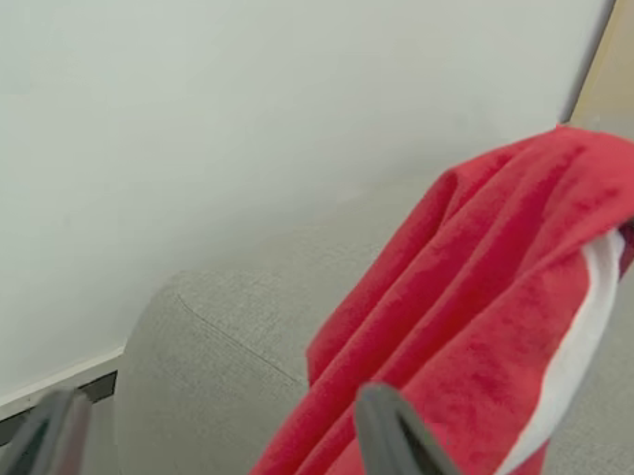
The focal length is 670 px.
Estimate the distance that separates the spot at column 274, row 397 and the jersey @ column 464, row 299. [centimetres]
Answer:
Just about 30.2 centimetres.
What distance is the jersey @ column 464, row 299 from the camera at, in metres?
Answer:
About 0.194 metres.
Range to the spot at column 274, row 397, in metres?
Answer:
It's 0.472 metres away.
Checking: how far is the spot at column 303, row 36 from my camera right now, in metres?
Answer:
Somewhere near 0.911 metres.
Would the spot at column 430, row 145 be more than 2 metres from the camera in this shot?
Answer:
no
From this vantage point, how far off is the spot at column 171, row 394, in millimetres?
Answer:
The camera is 522 millimetres from the spot at column 171, row 394.
